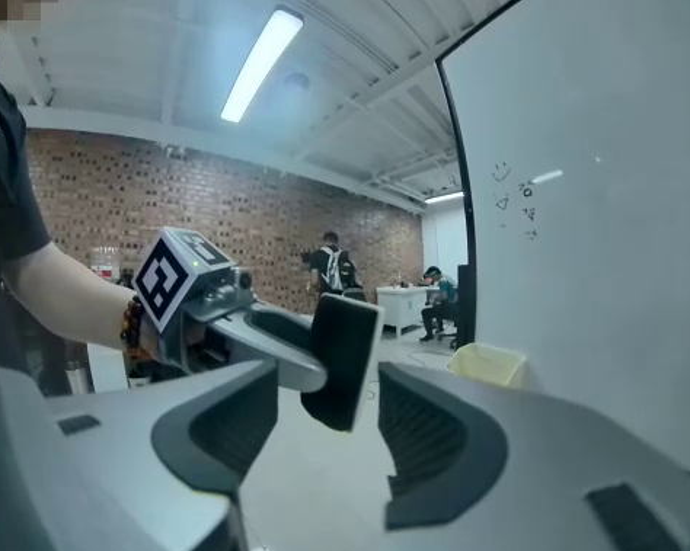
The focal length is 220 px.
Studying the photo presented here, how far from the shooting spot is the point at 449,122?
7.134 feet

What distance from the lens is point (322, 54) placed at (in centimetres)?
125.8

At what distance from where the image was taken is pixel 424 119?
6.981 feet

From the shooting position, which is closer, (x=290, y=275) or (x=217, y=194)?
(x=217, y=194)

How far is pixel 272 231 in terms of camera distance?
98.42 inches

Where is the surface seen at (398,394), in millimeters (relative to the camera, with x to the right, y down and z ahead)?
(21, 46, 80)

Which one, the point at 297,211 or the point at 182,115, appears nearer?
the point at 182,115

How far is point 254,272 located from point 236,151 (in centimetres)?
142.2

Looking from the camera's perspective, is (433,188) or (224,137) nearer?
(224,137)

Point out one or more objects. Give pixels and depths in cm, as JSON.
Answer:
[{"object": "eraser", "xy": [341, 361], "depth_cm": 15.8}]

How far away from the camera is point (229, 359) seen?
153 millimetres

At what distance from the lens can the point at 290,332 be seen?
0.714 ft

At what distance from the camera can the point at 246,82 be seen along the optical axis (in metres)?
1.093

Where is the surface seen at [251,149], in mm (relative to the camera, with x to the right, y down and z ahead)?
(-1108, -1492, 2214)

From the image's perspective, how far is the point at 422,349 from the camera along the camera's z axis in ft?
9.462

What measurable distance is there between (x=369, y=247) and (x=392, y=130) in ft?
6.096

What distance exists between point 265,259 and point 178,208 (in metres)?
1.100

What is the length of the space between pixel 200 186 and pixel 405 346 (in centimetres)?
323.8
